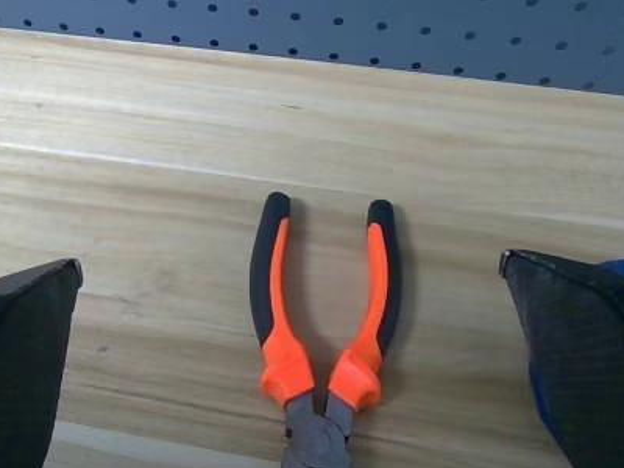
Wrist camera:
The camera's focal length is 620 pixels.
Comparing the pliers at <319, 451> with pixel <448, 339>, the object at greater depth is pixel <448, 339>.
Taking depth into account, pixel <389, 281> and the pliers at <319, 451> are 81 millimeters apart.
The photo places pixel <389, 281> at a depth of 263 millimeters.
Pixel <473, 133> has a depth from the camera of 333 millimeters.
